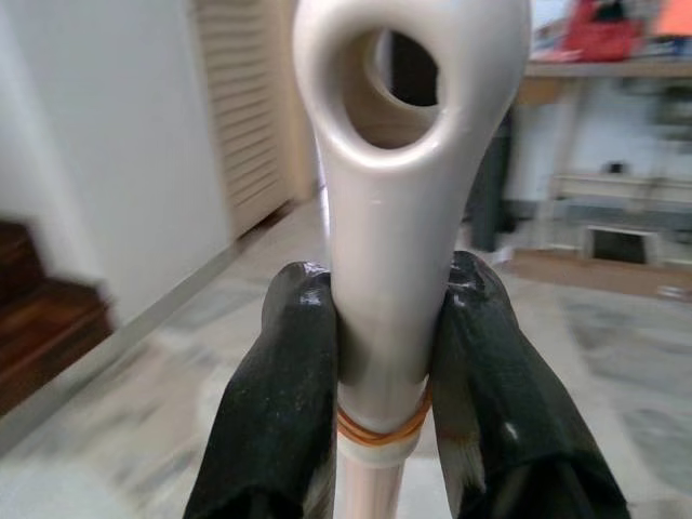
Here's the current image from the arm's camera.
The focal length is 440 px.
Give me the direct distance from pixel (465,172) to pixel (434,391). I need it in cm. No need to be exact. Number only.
4
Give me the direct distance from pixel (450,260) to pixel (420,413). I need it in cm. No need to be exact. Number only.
4
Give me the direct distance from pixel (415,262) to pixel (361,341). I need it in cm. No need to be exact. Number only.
2
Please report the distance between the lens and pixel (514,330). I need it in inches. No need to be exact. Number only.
3
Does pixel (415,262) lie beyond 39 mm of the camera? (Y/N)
Y
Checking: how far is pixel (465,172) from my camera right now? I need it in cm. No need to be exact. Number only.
6
